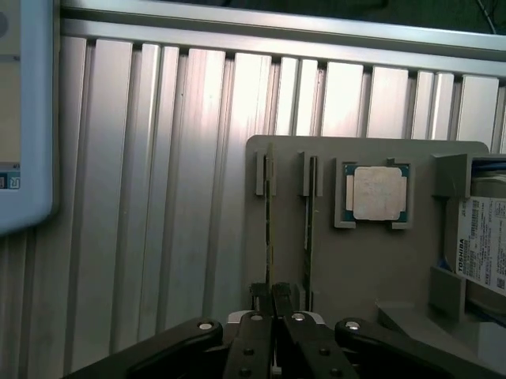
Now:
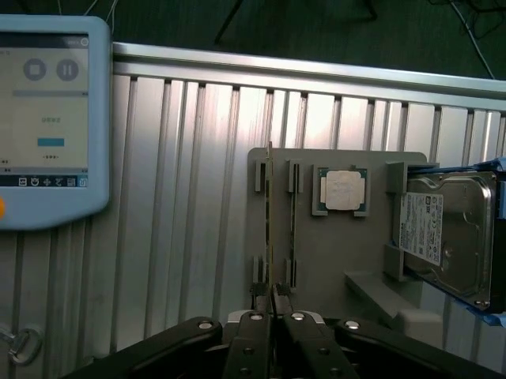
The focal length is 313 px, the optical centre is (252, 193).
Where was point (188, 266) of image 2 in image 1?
[166, 296]
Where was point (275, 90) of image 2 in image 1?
[283, 57]
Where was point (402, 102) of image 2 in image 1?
[455, 74]
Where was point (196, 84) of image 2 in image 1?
[176, 49]
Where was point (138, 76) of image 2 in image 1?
[97, 39]
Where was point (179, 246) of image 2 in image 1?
[154, 269]
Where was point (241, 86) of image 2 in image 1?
[237, 52]
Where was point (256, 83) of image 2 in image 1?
[257, 48]
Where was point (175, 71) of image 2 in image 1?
[147, 32]
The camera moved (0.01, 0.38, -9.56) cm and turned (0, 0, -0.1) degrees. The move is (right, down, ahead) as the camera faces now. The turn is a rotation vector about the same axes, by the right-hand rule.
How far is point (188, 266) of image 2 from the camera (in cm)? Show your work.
Same point in image 1: (166, 296)
Lens distortion: small
With the camera's turn undone = (166, 296) rotated by (0, 0, 0.1) degrees = (166, 296)
Shift in y = 296 - 266 = 30 px
Pixels from centre = 296 - 193 = 103 px
Depth = (focal length · move down - pixels from centre · move ahead) / shift = (313 · 0.38 - 103 · (-9.56)) / 30 = (118.94 - (-984.68)) / 30 = 1103.62 / 30 = 36.8 cm
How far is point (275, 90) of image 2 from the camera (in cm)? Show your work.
Same point in image 1: (283, 57)
Lens distortion: small
With the camera's turn undone = (283, 57) rotated by (0, 0, 0.1) degrees = (283, 57)
Shift in y = 57 - 90 = -33 px
Pixels from centre = 57 - 193 = -136 px
Depth = (focal length · move down - pixels from centre · move ahead) / shift = (313 · 0.38 - (-136) · (-9.56)) / (-33) = (118.94 - 1300.16) / (-33) = -1181.22 / (-33) = 35.8 cm
